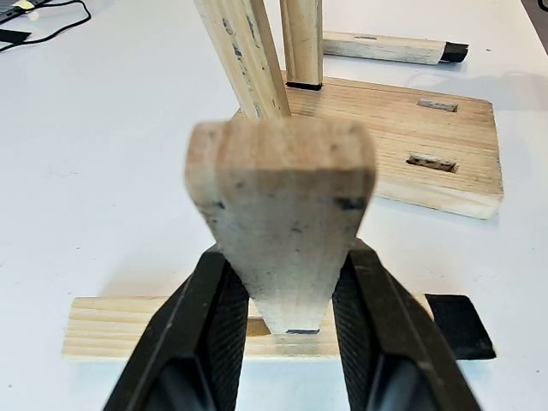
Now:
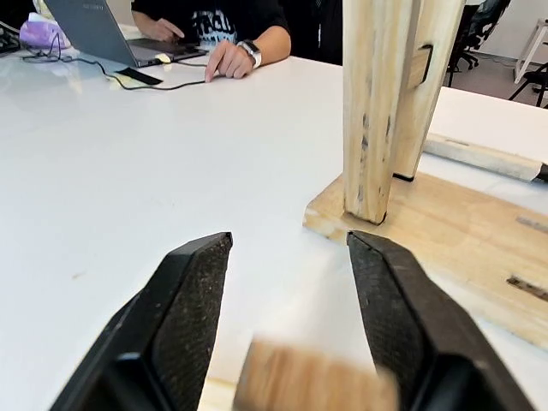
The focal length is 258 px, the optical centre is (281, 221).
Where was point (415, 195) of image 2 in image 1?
[324, 103]
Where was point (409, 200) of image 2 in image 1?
[318, 110]
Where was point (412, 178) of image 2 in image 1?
[319, 86]
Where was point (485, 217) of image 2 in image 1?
[386, 107]
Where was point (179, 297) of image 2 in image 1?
on the gripper
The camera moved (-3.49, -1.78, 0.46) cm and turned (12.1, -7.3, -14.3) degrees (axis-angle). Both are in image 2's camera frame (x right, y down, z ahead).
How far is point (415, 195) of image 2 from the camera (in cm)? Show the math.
Match in image 1: (324, 103)
Lens distortion: small
Corrected for the turn = (324, 103) rotated by (-12.1, 7.3, 14.3) degrees = (375, 178)
Parallax in x = 375 - 415 = -40 px
Pixels from centre = 375 - 281 = 94 px
Depth = (focal length * move right - pixels from centre * move ahead) / parallax = (258 * (-3.49) - 94 * 0.46) / (-40) = (-900.42 - 43.24) / (-40) = -943.66 / (-40) = 23.6 cm
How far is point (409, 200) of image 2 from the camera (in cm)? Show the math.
Match in image 1: (318, 110)
Lens distortion: small
Corrected for the turn = (318, 110) rotated by (-12.1, 7.3, 14.3) degrees = (368, 183)
Parallax in x = 368 - 409 = -41 px
Pixels from centre = 368 - 281 = 87 px
Depth = (focal length * move right - pixels from centre * move ahead) / parallax = (258 * (-3.49) - 87 * 0.46) / (-41) = (-900.42 - 40.02) / (-41) = -940.44 / (-41) = 22.9 cm
